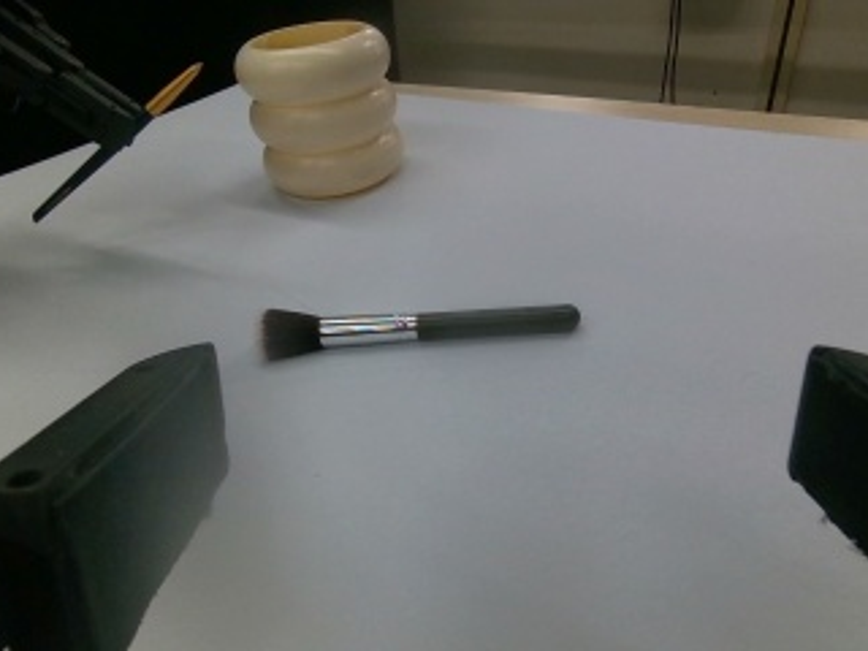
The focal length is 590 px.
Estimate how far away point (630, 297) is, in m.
0.284
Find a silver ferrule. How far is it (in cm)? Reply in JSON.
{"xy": [345, 332], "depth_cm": 27.3}
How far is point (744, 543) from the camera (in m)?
0.178
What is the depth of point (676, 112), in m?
0.534
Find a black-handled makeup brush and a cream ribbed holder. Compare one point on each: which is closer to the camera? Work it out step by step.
Black-handled makeup brush: pixel (299, 332), depth: about 27.4 cm
Cream ribbed holder: pixel (310, 69), depth: about 35.4 cm
Comparison: 27.4 < 35.4
Closer: black-handled makeup brush
